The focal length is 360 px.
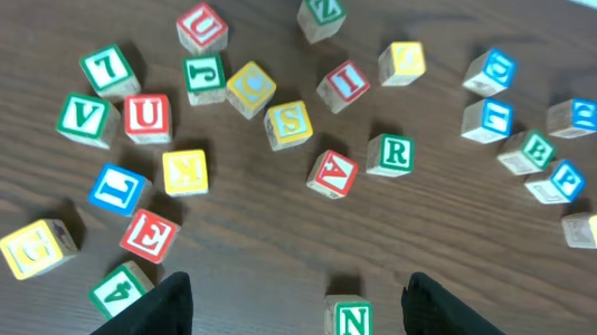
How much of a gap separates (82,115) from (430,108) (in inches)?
11.77

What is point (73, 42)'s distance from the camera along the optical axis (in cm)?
29.1

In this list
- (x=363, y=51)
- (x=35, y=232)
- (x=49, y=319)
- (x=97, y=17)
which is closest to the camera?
(x=35, y=232)

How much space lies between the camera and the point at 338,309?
0.274 meters

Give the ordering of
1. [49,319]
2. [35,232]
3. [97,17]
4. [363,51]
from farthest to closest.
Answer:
[363,51] > [97,17] > [49,319] > [35,232]

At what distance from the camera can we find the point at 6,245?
0.234 m

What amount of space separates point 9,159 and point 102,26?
12.7cm

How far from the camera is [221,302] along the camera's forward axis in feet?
0.936

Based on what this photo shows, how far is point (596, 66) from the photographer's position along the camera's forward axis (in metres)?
0.408

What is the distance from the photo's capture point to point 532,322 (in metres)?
0.340

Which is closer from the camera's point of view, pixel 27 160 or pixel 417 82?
pixel 27 160

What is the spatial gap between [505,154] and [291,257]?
0.747 ft

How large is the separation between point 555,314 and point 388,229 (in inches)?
7.39

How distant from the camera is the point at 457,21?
37.5 centimetres

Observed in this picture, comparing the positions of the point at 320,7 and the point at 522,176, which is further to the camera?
the point at 522,176

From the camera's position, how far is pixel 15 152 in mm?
270

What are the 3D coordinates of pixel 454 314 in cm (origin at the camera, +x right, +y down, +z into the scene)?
(3.0, 2.9, 7.1)

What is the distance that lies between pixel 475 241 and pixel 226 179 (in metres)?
0.237

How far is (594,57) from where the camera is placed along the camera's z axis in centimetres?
40.9

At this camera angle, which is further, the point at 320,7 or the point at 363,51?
the point at 363,51

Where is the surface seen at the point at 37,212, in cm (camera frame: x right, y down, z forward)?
(-19.5, 3.4, 26.7)

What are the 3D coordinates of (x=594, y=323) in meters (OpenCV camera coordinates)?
(0.289, 0.152, 0.354)

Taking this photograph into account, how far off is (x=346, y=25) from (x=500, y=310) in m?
0.304
